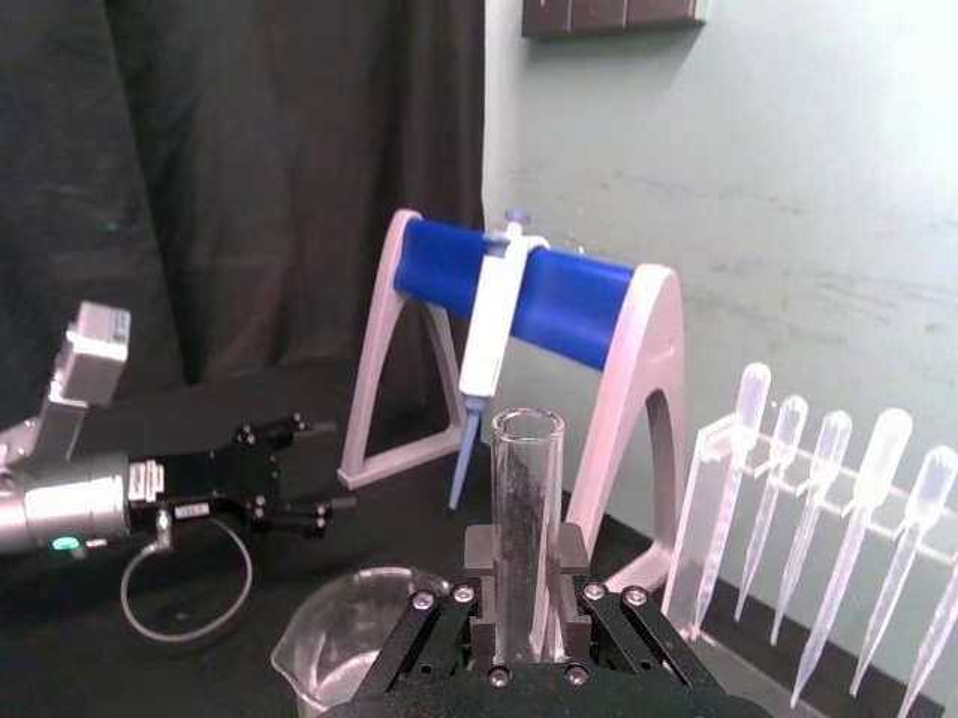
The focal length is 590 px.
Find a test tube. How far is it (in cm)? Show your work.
Pixel: (520, 452)
Edges: (494, 536), (557, 536)
Size in pixels = 557 - 494 = 63 px
True size ≈ 1.5 cm
Distance from the camera = focal length · true size / size in pixels = 590 · 1.5 / 63 = 14.0 cm
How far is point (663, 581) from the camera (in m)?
0.499
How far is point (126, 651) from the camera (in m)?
0.416
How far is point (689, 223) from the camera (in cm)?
75.6
